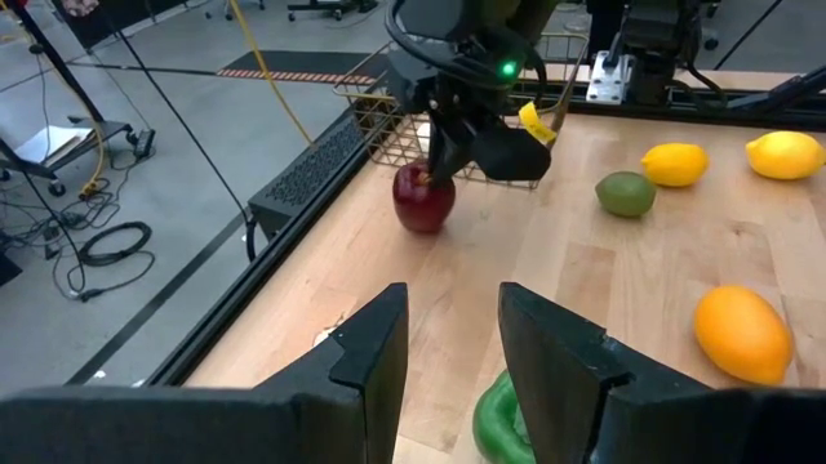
When rendering a z-buffer whose values increase with distance from the camera, which has the larger value, the green pepper located at (500, 433) or the apple?
=> the apple
Which half of the photo could you skip when looking for the lemon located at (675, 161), left or right?
=> left
If x runs from the photo's left edge rightward, is the apple's x minus the lemon's x positive?
=> no
Flicking between left and right images of a stereo camera here, which would appear to jump less: the green pepper located at (500, 433) or the lemon?
=> the lemon
Rotating the picture 90 degrees counterclockwise, which would sit farther right, the green pepper located at (500, 433) or the apple?
=> the green pepper
